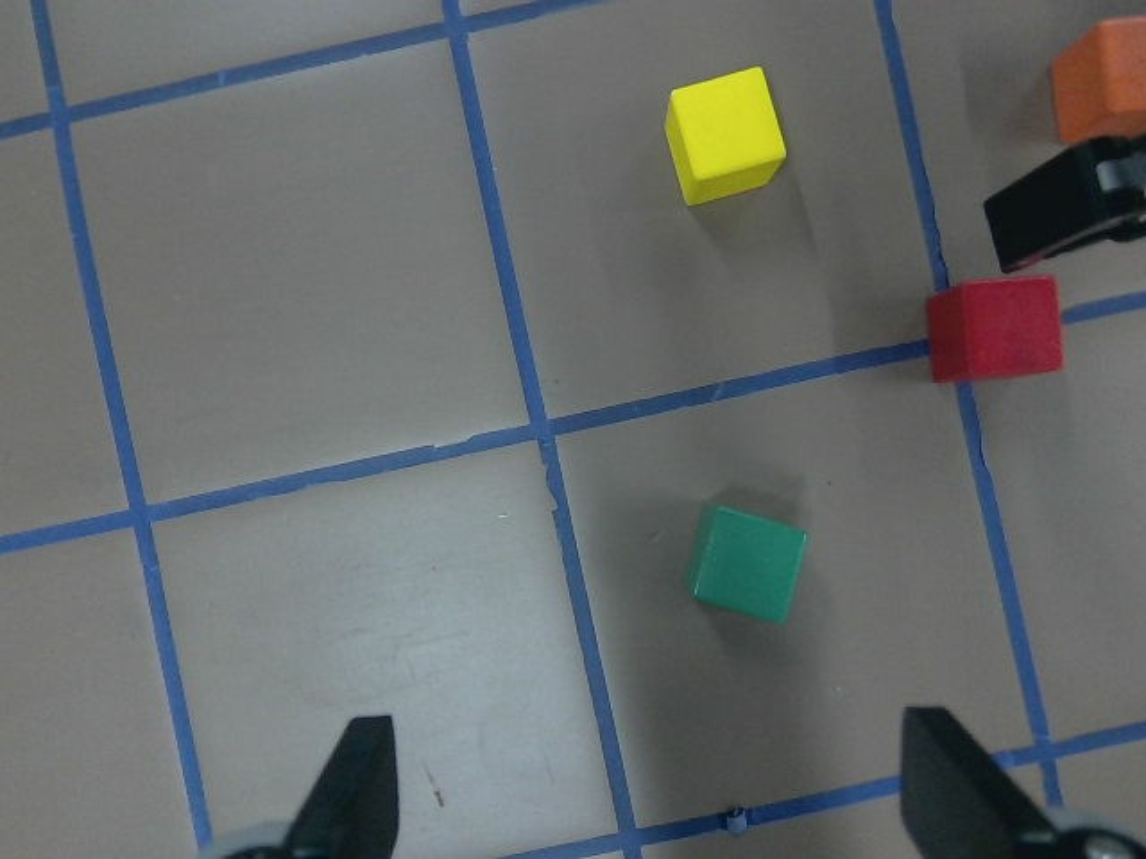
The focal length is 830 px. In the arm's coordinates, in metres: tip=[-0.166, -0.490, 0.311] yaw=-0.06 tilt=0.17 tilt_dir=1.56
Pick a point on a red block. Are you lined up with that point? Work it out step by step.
Red block: pixel (992, 330)
Spot straight below the gripper: (610, 565)
Gap right in the image ≈ 0.196 m
Gap up in the image ≈ 0.122 m
Image right, in the arm's axes = (cos(yaw), sin(yaw)) = (cos(-0.06), sin(-0.06)) = (0.998, -0.060)
Image up, in the arm's axes = (-sin(yaw), cos(yaw)) = (0.060, 0.998)
Move = gap right · image right + gap up · image up = 0.196 · (0.998, -0.060) + 0.122 · (0.060, 0.998) = (0.203, 0.110) m
Goal = tip + move = (-0.166, -0.490) + (0.203, 0.110) = (0.037, -0.380) m
Distance to move = √(0.203² + 0.110²) = 0.231 m
Lined up (within 0.02 m)? 0.231 ≥ 0.02, so no
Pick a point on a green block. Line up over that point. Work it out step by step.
Green block: pixel (745, 555)
Spot straight below the gripper: (610, 565)
Gap right in the image ≈ 0.068 m
Gap up in the image ≈ 0.009 m
Image right, in the arm's axes = (cos(yaw), sin(yaw)) = (cos(-0.06), sin(-0.06)) = (0.998, -0.060)
Image up, in the arm's axes = (-sin(yaw), cos(yaw)) = (0.060, 0.998)
Move = gap right · image right + gap up · image up = 0.068 · (0.998, -0.060) + 0.009 · (0.060, 0.998) = (0.068, 0.005) m
Goal = tip + move = (-0.166, -0.490) + (0.068, 0.005) = (-0.098, -0.485) m
Distance to move = √(0.068² + 0.005²) = 0.068 m
Already lined up (within 0.02 m)? 0.068 ≥ 0.02, so no
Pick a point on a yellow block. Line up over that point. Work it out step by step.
Yellow block: pixel (722, 126)
Spot straight below the gripper: (610, 565)
Gap right in the image ≈ 0.060 m
Gap up in the image ≈ 0.229 m
Image right, in the arm's axes = (cos(yaw), sin(yaw)) = (cos(-0.06), sin(-0.06)) = (0.998, -0.060)
Image up, in the arm's axes = (-sin(yaw), cos(yaw)) = (0.060, 0.998)
Move = gap right · image right + gap up · image up = 0.060 · (0.998, -0.060) + 0.229 · (0.060, 0.998) = (0.074, 0.225) m
Goal = tip + move = (-0.166, -0.490) + (0.074, 0.225) = (-0.092, -0.265) m
Distance to move = √(0.074² + 0.225²) = 0.237 m
Already lined up (within 0.02 m)? 0.237 ≥ 0.02, so no
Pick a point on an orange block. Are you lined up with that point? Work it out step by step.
Orange block: pixel (1100, 72)
Spot straight below the gripper: (610, 565)
Gap right in the image ≈ 0.259 m
Gap up in the image ≈ 0.256 m
Image right, in the arm's axes = (cos(yaw), sin(yaw)) = (cos(-0.06), sin(-0.06)) = (0.998, -0.060)
Image up, in the arm's axes = (-sin(yaw), cos(yaw)) = (0.060, 0.998)
Move = gap right · image right + gap up · image up = 0.259 · (0.998, -0.060) + 0.256 · (0.060, 0.998) = (0.274, 0.240) m
Goal = tip + move = (-0.166, -0.490) + (0.274, 0.240) = (0.108, -0.250) m
Distance to move = √(0.274² + 0.240²) = 0.364 m
Lined up (within 0.02 m)? 0.364 ≥ 0.02, so no
